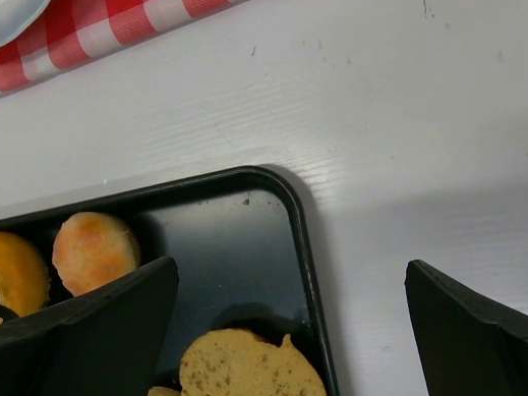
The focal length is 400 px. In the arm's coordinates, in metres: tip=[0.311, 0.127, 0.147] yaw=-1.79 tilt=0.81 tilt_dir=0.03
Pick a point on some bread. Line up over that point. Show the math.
Bread: at (251, 388)
Spot straight below the gripper: (345, 227)
Gap right in the picture ~ -0.061 m
Gap up in the picture ~ -0.114 m
Picture right, in the arm's axes = (cos(yaw), sin(yaw)) = (cos(-1.79), sin(-1.79)) = (-0.217, -0.976)
Picture up, in the arm's axes = (-sin(yaw), cos(yaw)) = (0.976, -0.217)
Move = gap right * picture right + gap up * picture up = -0.061 * (-0.217, -0.976) + (-0.114) * (0.976, -0.217) = (-0.098, 0.084) m
New position = tip + move = (0.311, 0.127) + (-0.098, 0.084) = (0.213, 0.211) m
Length of the move = sqrt((-0.098)**2 + 0.084**2) = 0.129 m
Lined up already (within 0.02 m)? 0.129 >= 0.02, so no
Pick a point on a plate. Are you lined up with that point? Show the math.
Plate: at (5, 1)
Spot straight below the gripper: (345, 227)
Gap right in the picture ~ -0.232 m
Gap up in the picture ~ 0.155 m
Picture right, in the arm's axes = (cos(yaw), sin(yaw)) = (cos(-1.79), sin(-1.79)) = (-0.217, -0.976)
Picture up, in the arm's axes = (-sin(yaw), cos(yaw)) = (0.976, -0.217)
Move = gap right * picture right + gap up * picture up = -0.232 * (-0.217, -0.976) + 0.155 * (0.976, -0.217) = (0.202, 0.193) m
New position = tip + move = (0.311, 0.127) + (0.202, 0.193) = (0.513, 0.320) m
Length of the move = sqrt(0.202**2 + 0.193**2) = 0.279 m
Lined up (within 0.02 m)? 0.279 >= 0.02, so no
